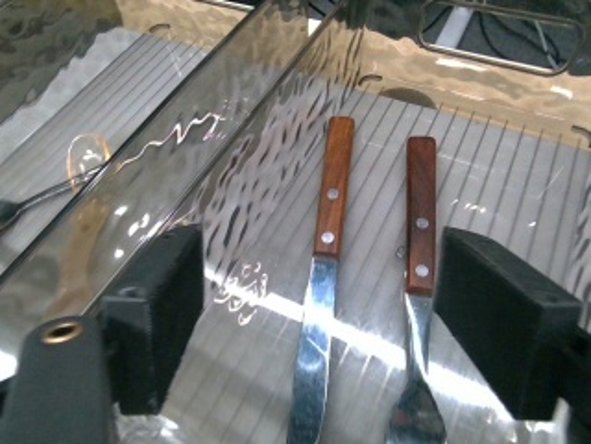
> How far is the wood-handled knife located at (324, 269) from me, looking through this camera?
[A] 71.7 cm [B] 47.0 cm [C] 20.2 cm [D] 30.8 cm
[C]
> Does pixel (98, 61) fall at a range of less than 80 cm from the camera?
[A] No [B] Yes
[B]
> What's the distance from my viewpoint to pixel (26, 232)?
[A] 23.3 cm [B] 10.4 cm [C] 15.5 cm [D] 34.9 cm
[A]
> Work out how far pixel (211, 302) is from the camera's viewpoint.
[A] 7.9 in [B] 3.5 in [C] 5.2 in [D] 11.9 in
[A]
